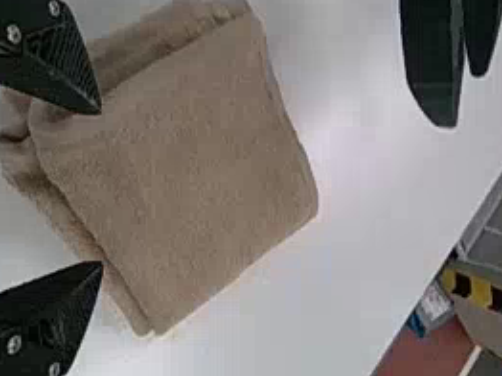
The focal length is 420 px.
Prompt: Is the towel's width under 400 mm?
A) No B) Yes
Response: B) Yes

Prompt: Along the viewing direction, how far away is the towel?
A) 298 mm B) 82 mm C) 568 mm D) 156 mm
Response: A) 298 mm

